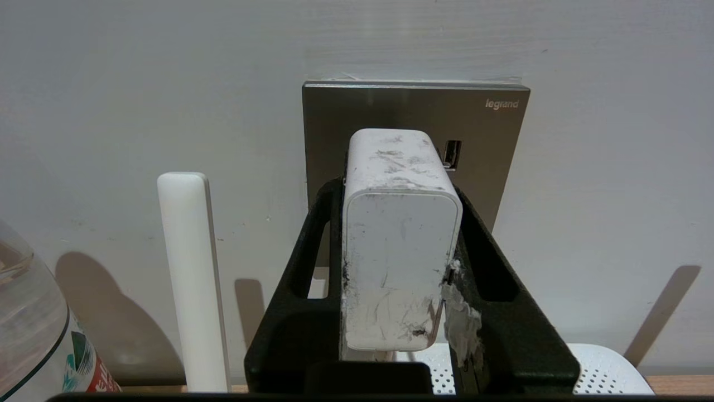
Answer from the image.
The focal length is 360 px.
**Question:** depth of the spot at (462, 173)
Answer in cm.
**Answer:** 15.9 cm from the camera.

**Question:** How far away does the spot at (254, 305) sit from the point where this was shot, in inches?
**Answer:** That's 8.0 in.

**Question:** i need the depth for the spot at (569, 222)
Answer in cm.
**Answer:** It's 18.6 cm away.

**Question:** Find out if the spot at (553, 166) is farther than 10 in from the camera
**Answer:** No

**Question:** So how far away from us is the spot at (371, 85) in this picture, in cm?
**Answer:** Estimated at 13.9 cm.

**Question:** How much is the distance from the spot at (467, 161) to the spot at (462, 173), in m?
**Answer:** Looks like 0.006 m.

